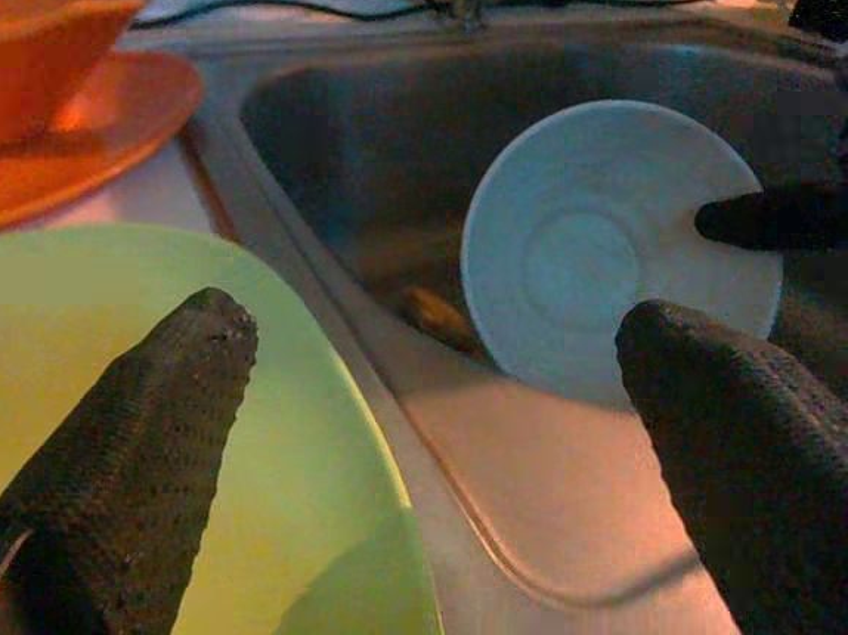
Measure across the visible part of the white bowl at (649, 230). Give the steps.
Physical size ≈ 15.2 cm
Edge pixels: (474, 320), (754, 177)
Size in pixels = √((754 − 474)² + (320 − 177)²) = 314 px
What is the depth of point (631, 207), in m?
0.32
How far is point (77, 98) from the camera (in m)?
0.28
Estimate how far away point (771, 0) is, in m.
0.63
